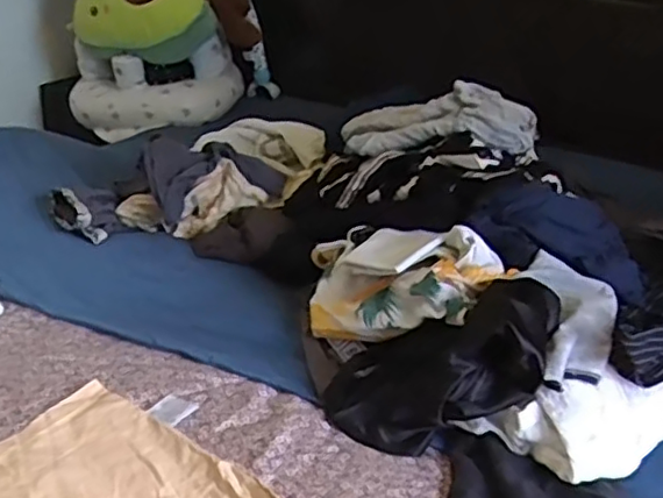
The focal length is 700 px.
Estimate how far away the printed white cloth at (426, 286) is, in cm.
94.5
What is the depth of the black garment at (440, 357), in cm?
83.0
